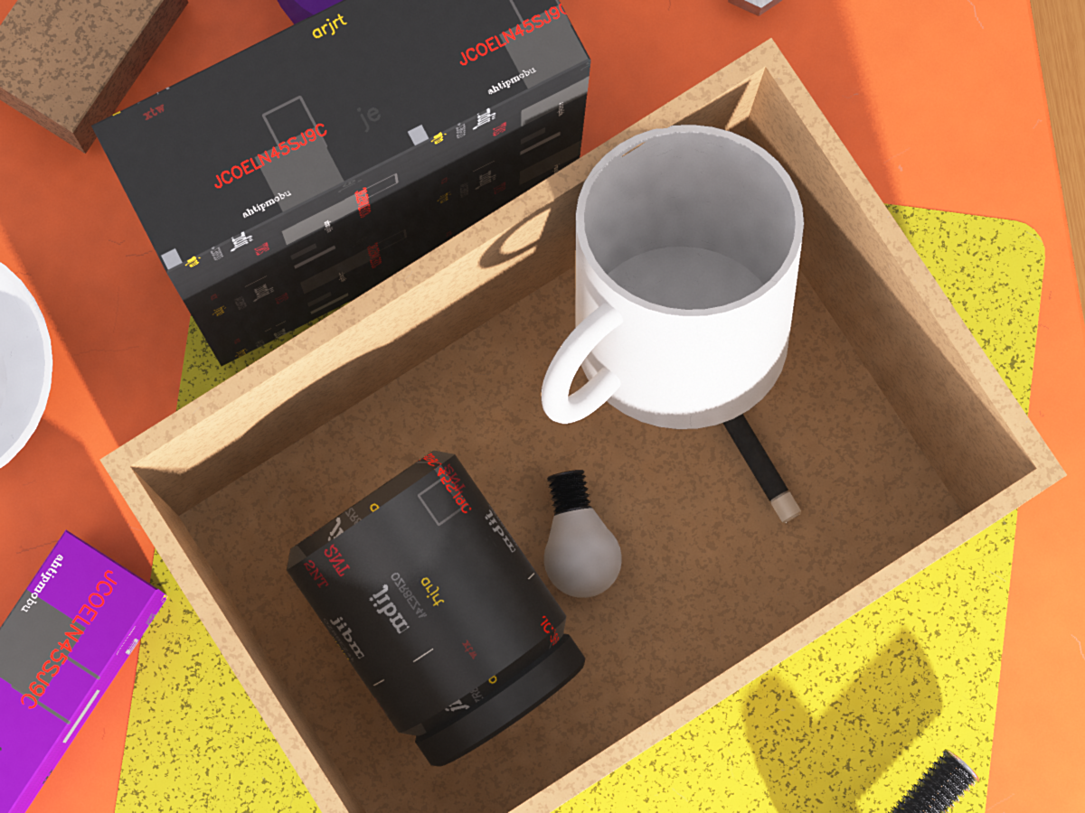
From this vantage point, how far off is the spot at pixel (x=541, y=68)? 1.074 meters
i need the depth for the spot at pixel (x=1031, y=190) 1.286 meters
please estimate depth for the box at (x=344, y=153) 1.068 meters
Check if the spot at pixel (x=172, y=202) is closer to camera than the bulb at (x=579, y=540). yep
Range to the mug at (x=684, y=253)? 1.182 meters
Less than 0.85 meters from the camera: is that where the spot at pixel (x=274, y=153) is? nope
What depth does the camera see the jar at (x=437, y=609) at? 1.126 meters
